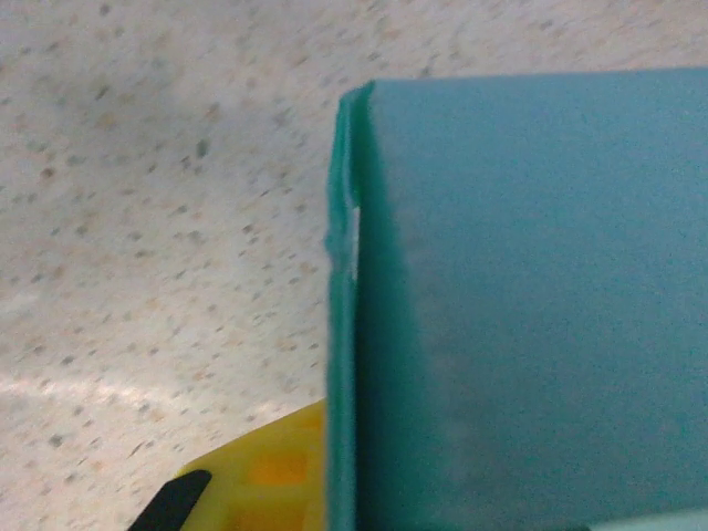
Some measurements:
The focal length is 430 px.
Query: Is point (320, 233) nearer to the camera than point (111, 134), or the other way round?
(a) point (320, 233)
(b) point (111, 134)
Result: b
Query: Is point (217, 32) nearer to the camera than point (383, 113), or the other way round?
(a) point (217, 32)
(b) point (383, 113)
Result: a
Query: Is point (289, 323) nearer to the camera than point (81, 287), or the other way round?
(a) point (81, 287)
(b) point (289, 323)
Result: a
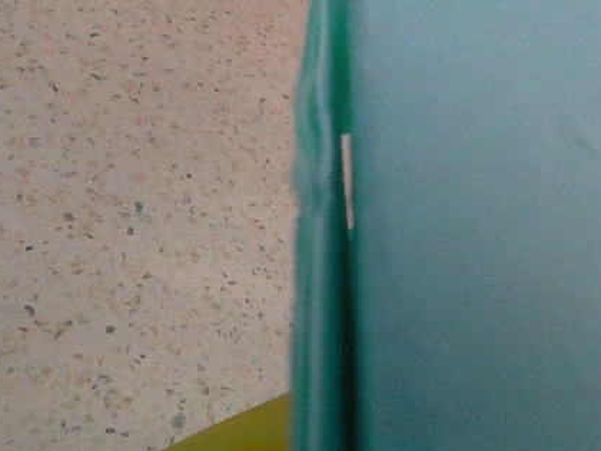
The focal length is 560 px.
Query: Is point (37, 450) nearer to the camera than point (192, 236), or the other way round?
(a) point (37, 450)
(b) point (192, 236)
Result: a
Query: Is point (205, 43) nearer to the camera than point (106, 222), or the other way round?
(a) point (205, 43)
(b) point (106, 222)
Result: b
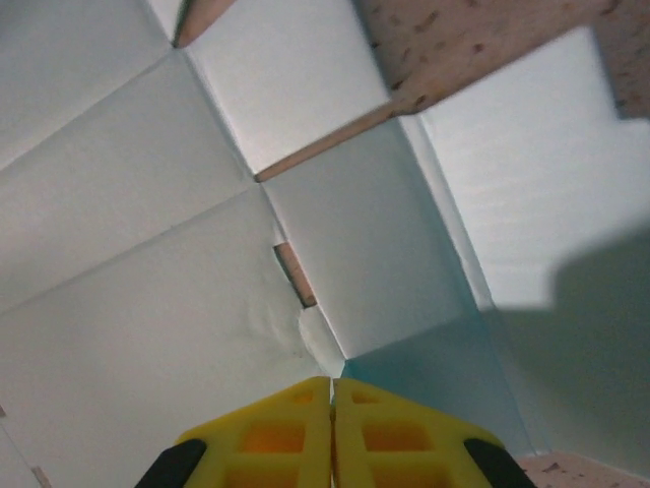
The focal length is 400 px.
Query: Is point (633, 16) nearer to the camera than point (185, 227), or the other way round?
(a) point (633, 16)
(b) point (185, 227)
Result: a
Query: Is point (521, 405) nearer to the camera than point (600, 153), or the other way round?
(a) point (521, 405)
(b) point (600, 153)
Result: b
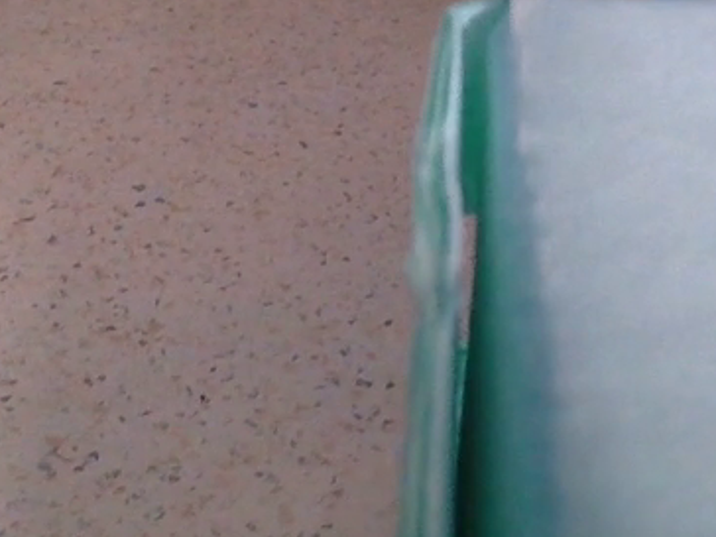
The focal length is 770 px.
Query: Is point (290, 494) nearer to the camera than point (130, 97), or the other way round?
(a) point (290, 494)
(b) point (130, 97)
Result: a
